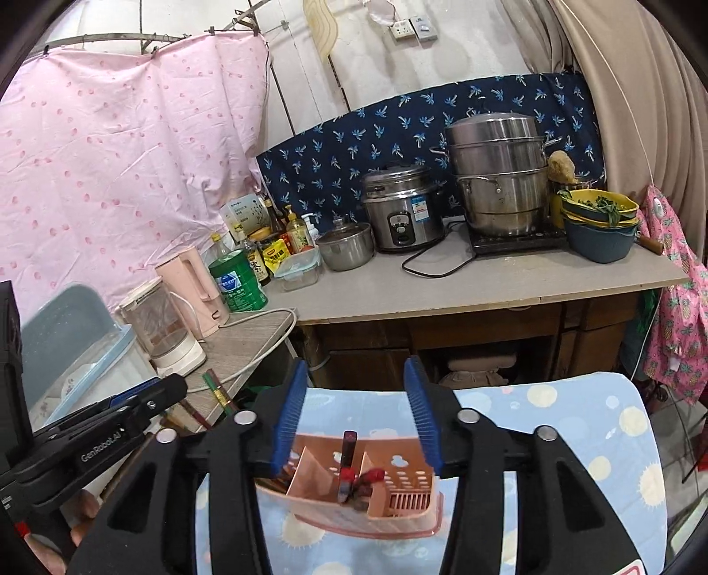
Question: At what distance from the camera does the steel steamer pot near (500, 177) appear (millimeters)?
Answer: 547 mm.

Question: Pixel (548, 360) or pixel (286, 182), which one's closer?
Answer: Pixel (548, 360).

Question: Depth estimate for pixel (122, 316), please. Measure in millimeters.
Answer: 458 mm.

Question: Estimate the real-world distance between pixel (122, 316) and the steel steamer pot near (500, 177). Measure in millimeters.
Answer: 944 mm.

